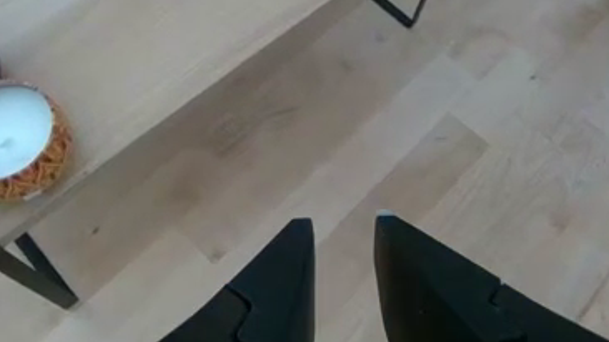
Input: I'd like to know which is nearer the camera: the spot at <4, 113> or the spot at <588, 5>.
Output: The spot at <4, 113>
Input: From the camera, how far is the spot at <533, 140>? Report lengths in meters.
Output: About 0.501 m
Input: which of the spot at <57, 244> and the spot at <486, 67> does the camera see from farther away
Output: The spot at <486, 67>
Input: How far into the scene is the spot at <278, 60>, counting from the camera? Report lengths in meters.
Output: About 0.512 m
Input: So how far away from us is the spot at <172, 256> in this picture? Report lengths in meters.
Output: About 0.432 m
